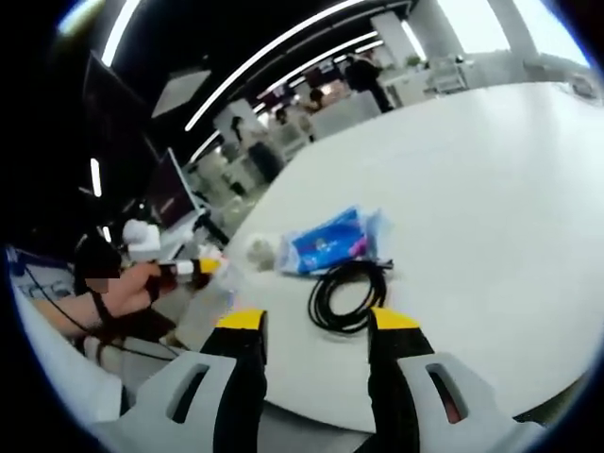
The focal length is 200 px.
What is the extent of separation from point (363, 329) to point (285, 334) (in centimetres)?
12.1

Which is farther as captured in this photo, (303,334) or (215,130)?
(215,130)

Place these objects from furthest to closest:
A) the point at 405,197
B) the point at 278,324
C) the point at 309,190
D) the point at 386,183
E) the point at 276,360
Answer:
the point at 309,190
the point at 386,183
the point at 405,197
the point at 278,324
the point at 276,360

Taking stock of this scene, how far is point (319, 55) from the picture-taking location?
3.064 metres

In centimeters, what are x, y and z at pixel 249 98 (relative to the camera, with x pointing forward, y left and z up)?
(363.6, 138.0, 267.2)

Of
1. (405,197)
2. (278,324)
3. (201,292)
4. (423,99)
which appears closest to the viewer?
(278,324)

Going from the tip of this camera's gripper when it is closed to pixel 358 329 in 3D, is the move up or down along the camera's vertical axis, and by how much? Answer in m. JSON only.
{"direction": "down", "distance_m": 0.075}

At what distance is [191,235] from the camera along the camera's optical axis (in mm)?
346

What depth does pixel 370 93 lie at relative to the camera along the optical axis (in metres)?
0.966

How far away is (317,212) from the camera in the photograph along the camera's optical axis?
49.1cm

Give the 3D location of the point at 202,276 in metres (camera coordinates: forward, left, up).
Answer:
(0.520, 0.331, -0.169)

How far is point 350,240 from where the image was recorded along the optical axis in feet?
1.068

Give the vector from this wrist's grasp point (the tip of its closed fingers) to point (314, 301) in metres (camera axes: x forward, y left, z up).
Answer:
(0.146, 0.009, -0.061)

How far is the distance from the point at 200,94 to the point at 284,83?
6.089 feet

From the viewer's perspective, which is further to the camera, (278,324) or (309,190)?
(309,190)

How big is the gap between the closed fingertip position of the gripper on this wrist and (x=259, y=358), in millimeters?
72

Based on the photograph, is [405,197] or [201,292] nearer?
[405,197]

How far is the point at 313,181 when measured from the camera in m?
0.659

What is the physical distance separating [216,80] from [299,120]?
225.3cm

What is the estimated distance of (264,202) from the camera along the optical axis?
774 mm

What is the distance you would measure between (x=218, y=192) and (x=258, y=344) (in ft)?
15.357

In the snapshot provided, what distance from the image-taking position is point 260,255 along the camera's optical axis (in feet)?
1.307

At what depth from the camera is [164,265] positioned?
0.874ft

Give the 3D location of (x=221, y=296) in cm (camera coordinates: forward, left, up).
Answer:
(42.8, 22.3, -18.5)

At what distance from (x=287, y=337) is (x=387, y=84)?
324.8 cm

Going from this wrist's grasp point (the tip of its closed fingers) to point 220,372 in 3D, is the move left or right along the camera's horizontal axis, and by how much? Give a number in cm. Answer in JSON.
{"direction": "left", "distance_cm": 4.2}

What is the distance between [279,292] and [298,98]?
11.978ft
